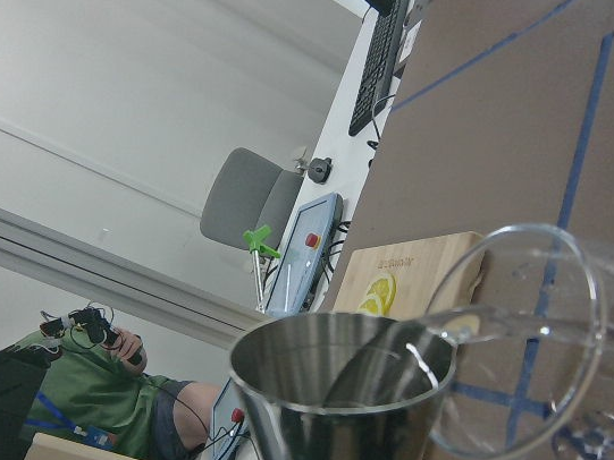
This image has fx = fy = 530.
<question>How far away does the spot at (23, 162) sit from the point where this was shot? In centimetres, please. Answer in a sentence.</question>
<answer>The spot at (23, 162) appears at a camera distance of 239.1 centimetres.</answer>
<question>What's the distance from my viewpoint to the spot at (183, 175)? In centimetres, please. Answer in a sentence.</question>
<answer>Looking through the camera, the spot at (183, 175) is about 265.5 centimetres away.</answer>
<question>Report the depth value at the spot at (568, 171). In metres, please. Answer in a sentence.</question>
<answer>The spot at (568, 171) has a depth from the camera of 0.426 metres.</answer>
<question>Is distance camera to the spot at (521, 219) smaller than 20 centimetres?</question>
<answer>no</answer>
